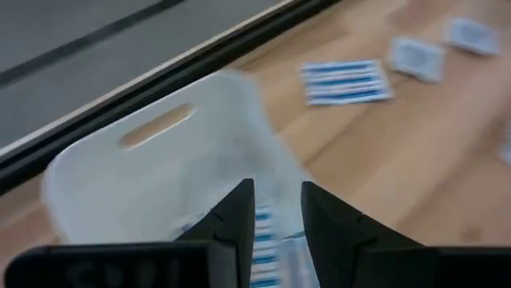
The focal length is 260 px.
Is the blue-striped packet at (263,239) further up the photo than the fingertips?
no
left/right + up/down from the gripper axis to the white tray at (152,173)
left 100 mm and down 41 mm
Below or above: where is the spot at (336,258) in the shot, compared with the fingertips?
below
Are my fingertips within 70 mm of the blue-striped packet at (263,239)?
no
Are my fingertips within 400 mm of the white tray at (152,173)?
yes
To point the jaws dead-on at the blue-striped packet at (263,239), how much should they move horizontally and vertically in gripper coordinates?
left 6 mm and down 86 mm
